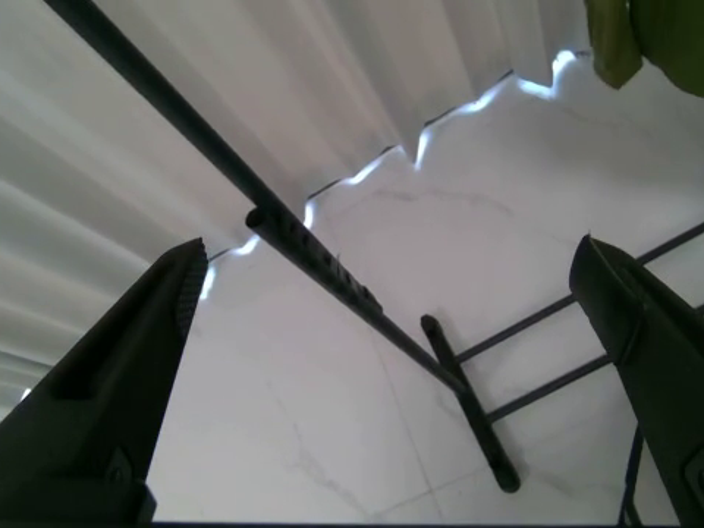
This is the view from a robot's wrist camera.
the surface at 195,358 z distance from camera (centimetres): 143.1
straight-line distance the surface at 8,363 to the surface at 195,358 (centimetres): 56.8
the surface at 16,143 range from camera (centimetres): 105.7
